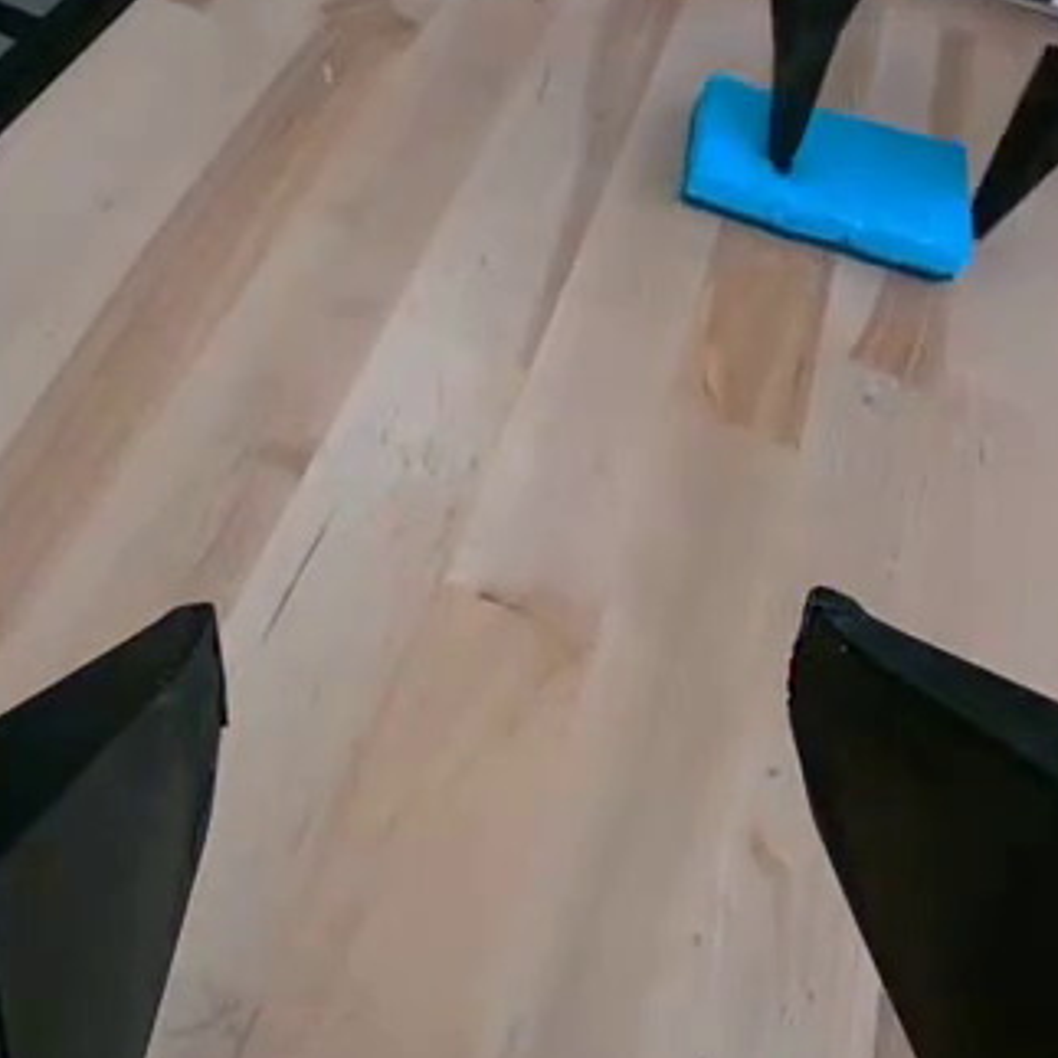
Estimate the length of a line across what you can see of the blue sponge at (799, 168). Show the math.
Actual span ≈ 10.7 cm
Opposite edges: (687, 136), (971, 218)
Span in the image = √((971 − 687)² + (218 − 136)²) = 296 px
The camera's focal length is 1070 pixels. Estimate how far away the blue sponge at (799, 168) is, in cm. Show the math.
Distance from the camera = focal length × actual span ÷ span in the image = 1070 × 10.7 ÷ 296 = 38.7 cm
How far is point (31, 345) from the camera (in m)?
0.300
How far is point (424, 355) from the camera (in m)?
0.325
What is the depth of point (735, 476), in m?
0.322
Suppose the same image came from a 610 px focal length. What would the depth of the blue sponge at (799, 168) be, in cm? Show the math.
Distance from the camera = focal length × actual span ÷ span in the image = 610 × 10.7 ÷ 296 = 22.1 cm
